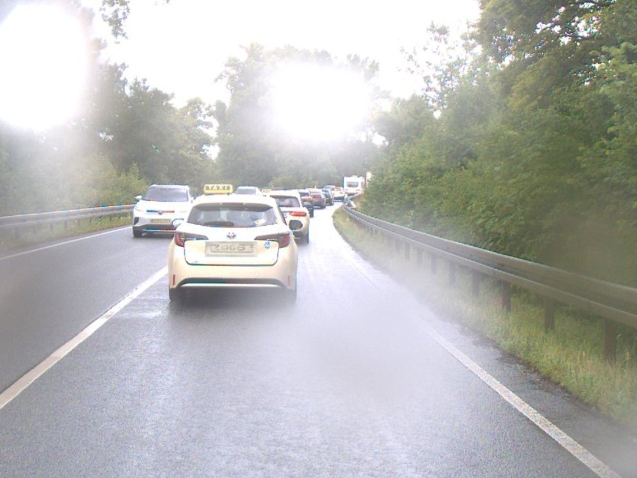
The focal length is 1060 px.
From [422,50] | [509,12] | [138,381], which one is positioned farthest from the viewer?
[422,50]

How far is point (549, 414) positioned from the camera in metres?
7.59

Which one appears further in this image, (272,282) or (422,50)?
(422,50)

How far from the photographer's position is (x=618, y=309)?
8955 mm

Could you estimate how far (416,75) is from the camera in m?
57.7

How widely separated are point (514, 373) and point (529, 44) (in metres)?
14.1

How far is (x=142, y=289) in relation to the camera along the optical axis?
16.2m

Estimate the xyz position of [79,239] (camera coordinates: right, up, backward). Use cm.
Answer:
(-696, -2, -3062)

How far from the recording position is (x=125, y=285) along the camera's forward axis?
16887mm

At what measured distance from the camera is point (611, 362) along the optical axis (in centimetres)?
925

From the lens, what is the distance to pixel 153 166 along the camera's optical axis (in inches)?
2762

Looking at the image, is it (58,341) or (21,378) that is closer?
(21,378)

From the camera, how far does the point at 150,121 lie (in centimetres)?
6837

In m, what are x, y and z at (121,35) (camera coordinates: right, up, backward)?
(-11.02, 10.82, -58.29)

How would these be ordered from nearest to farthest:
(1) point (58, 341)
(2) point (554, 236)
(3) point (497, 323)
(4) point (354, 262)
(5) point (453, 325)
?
(1) point (58, 341) < (3) point (497, 323) < (5) point (453, 325) < (2) point (554, 236) < (4) point (354, 262)

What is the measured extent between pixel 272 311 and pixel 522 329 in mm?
3710

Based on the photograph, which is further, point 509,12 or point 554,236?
point 509,12

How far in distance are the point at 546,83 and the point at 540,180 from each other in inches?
195

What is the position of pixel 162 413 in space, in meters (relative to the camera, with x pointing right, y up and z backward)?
(-1.08, -1.14, -7.32)

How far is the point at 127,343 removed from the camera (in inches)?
410

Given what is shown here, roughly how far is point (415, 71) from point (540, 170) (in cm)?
4194

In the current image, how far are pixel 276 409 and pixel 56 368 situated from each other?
96.8 inches

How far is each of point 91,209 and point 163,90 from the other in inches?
1105
